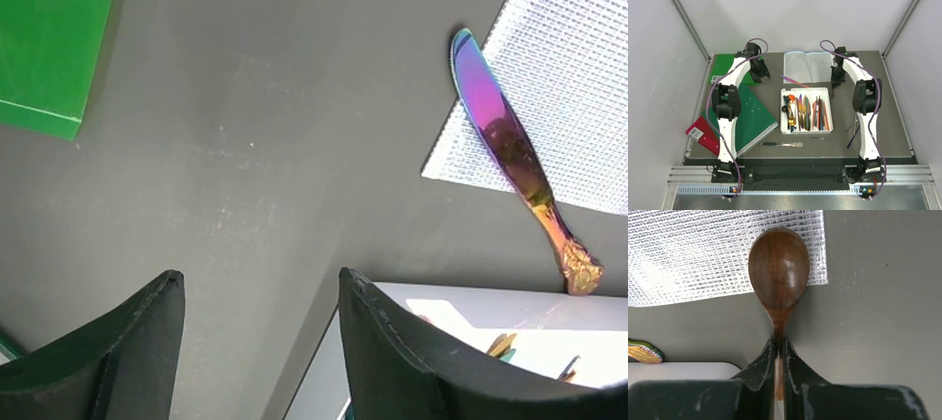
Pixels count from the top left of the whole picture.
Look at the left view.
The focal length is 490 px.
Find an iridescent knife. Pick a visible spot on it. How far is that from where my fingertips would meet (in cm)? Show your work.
Where the fingertips would meet: pixel (259, 281), depth ≈ 14.9 cm
Iridescent knife: pixel (513, 156), depth ≈ 23.6 cm
Forward = object depth - fingertip depth = 23.6 - 14.9 = 8.7 cm
Right of the fingertips ≈ 12.4 cm
Down from the fingertips ≈ -4.9 cm
Total distance = √(forward² + right² + down²) = √(8.7² + 12.4² + (-4.9)²) = 15.9 cm
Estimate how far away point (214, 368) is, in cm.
25.6
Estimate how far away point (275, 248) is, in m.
0.23
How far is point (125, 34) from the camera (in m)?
0.16
